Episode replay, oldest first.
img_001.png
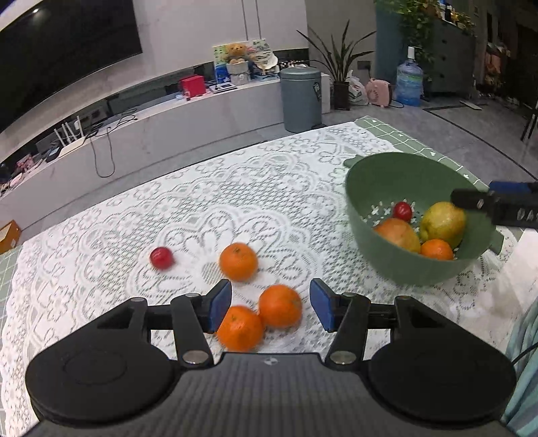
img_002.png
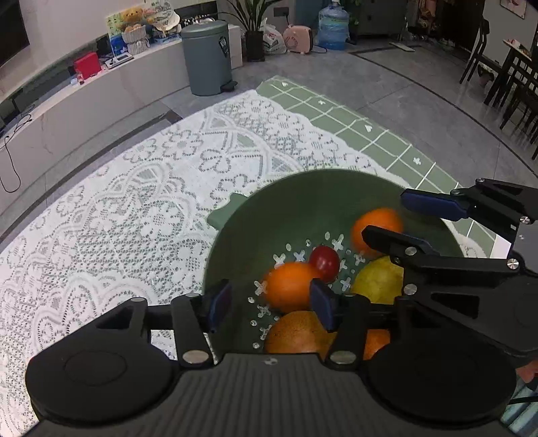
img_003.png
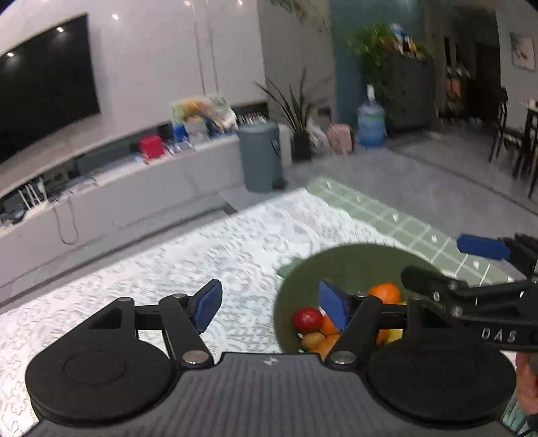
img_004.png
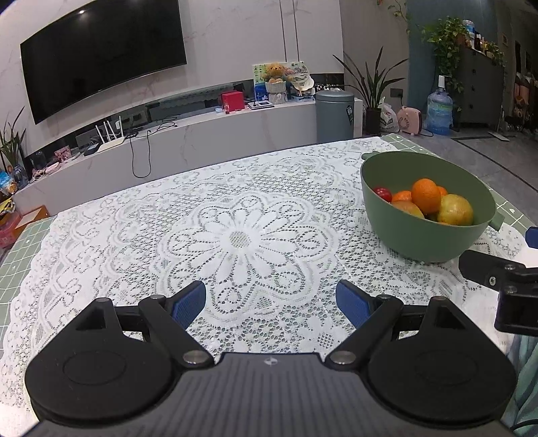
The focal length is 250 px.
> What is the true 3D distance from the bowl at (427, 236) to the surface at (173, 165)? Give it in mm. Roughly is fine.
1557 mm.
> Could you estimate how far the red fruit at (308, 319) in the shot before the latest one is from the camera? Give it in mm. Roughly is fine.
255 mm.
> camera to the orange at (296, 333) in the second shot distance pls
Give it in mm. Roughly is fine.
154 mm.
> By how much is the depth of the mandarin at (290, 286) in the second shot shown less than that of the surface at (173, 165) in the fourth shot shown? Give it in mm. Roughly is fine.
1322 mm.
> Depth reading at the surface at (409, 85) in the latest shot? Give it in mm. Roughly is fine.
1897 mm.
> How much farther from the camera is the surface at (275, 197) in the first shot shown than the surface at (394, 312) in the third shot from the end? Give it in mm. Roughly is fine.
311 mm.
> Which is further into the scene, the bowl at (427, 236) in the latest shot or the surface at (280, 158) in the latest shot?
The surface at (280, 158) in the latest shot.
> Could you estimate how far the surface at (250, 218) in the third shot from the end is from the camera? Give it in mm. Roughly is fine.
192 mm.
